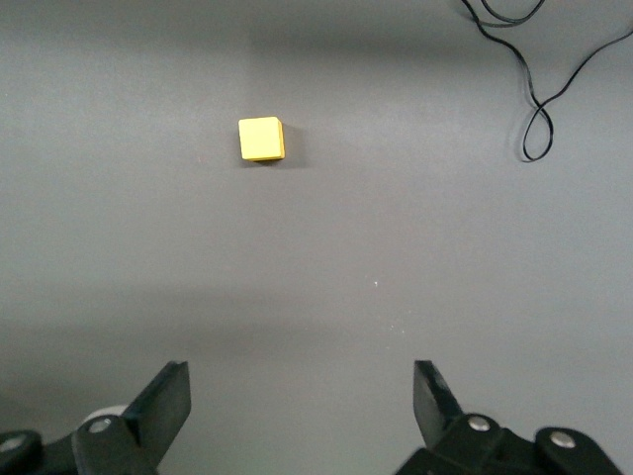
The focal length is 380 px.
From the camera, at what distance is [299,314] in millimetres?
572

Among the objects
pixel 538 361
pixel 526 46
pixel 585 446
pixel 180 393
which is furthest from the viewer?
pixel 538 361

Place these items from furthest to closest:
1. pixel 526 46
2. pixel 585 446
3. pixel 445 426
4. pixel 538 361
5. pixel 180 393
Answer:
1. pixel 538 361
2. pixel 526 46
3. pixel 180 393
4. pixel 445 426
5. pixel 585 446

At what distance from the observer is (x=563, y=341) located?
567 millimetres

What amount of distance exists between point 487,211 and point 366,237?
175mm

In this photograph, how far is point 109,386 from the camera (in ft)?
1.956

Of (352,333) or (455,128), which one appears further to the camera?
(352,333)

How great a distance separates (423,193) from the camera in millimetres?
542

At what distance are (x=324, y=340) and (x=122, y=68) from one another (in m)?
0.485

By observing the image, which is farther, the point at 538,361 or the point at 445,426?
the point at 538,361

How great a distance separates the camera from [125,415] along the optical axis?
4.58 inches

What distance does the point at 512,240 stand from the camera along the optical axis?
54.8 centimetres

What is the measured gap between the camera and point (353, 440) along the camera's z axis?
0.599m

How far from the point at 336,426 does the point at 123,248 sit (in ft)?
1.390

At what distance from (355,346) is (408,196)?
0.237 m

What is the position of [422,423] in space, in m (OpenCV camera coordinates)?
(0.036, 0.065, 0.134)

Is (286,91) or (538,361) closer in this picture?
(286,91)

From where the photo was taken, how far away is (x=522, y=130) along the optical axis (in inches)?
20.71

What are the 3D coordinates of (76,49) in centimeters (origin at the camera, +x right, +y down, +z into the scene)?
(-33.7, -26.2, 52.6)

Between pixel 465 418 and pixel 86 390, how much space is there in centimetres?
66.5

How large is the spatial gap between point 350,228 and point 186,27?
35.7 centimetres

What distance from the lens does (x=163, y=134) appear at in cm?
54.0

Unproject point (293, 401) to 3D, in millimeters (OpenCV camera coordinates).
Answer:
(-40, 252, 592)
